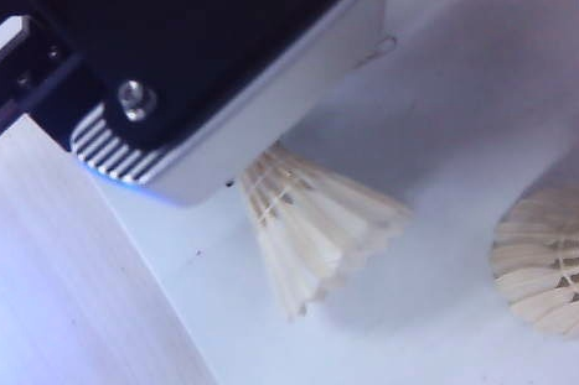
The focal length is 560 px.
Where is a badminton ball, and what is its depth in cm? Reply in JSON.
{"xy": [565, 258], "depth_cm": 20.3}
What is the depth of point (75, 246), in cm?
32.9
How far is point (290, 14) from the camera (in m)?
0.103
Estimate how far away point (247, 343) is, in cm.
25.5
